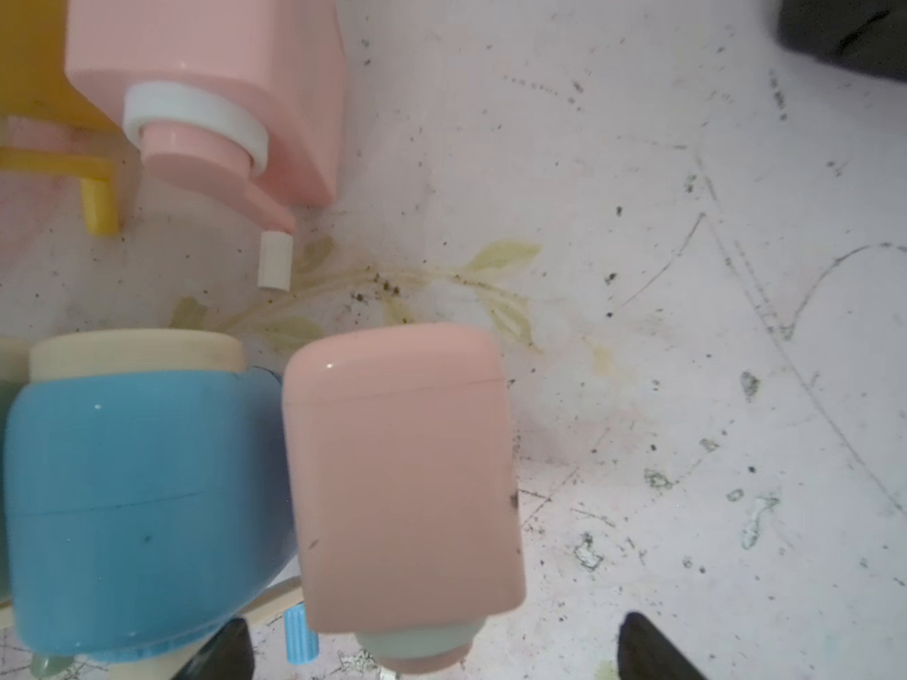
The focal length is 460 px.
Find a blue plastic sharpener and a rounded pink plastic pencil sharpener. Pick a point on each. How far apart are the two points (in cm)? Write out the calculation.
Blue plastic sharpener: at (142, 495), depth ≈ 9.9 cm
Rounded pink plastic pencil sharpener: at (399, 473), depth ≈ 10.1 cm
Offset across the image ≈ 5.5 cm
Depth offset = 10.1 - 9.9 = 0.2 cm
Total distance = √(offset across the image² + depth offset²) = √(5.5² + 0.2²) = 5.5 cm
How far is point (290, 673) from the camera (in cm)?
17.8
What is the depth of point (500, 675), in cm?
17.7
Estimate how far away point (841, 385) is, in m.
0.181
